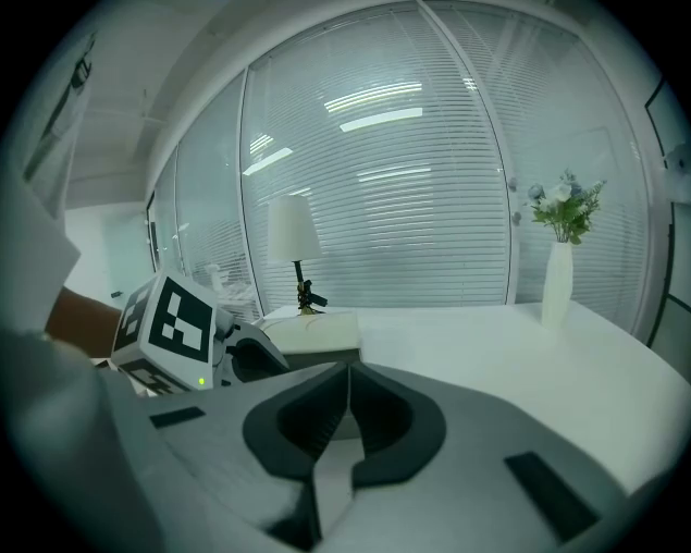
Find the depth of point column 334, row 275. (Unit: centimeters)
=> 64.2 cm.
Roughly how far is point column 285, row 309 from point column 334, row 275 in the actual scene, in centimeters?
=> 27.8 cm.
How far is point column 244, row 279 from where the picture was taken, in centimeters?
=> 86.7 cm.
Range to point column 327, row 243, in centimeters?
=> 62.3 cm.
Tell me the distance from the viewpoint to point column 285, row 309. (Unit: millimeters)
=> 706 mm.
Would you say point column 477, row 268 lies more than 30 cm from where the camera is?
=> Yes.
